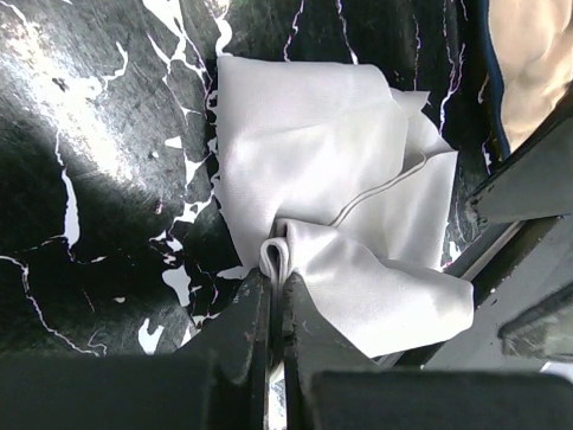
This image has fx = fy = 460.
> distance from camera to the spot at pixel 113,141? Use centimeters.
about 11 cm
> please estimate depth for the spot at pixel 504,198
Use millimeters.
about 199 mm
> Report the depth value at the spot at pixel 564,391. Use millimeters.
about 33 mm
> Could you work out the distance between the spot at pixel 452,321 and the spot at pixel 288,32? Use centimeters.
about 11 cm
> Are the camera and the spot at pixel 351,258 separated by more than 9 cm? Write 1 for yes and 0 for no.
1
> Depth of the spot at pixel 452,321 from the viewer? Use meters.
about 0.17 m
